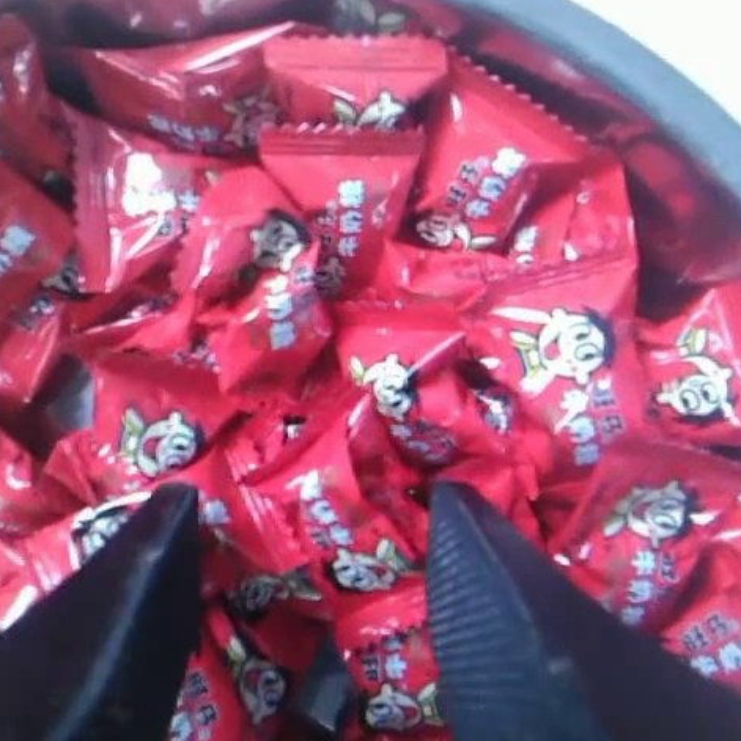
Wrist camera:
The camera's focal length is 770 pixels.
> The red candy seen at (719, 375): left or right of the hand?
right
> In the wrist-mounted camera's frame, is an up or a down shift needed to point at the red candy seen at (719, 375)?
up
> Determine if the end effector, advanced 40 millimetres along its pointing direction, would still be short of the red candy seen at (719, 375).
no
